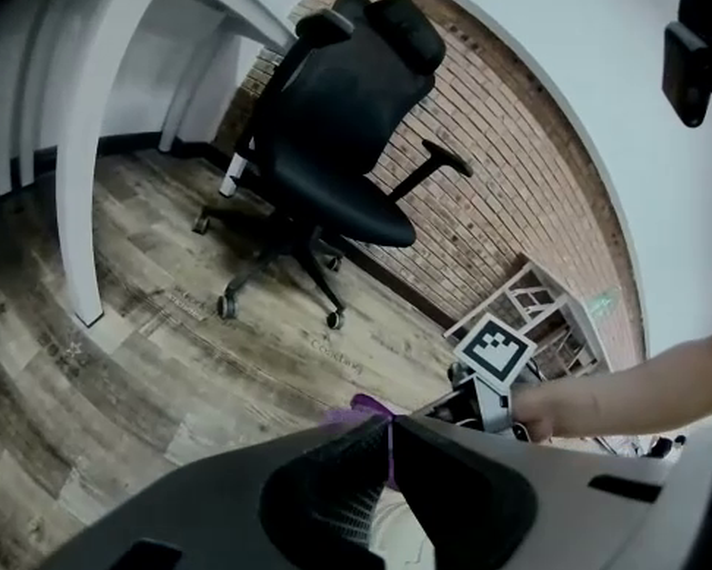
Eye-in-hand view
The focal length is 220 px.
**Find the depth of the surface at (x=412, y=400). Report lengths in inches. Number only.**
30.6

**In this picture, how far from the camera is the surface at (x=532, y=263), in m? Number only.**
0.998

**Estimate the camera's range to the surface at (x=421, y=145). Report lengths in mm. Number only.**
980

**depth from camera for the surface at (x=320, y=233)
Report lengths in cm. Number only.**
73.7

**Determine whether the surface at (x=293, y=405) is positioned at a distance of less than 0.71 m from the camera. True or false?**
true

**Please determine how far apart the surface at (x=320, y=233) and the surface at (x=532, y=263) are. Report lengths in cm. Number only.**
111.6

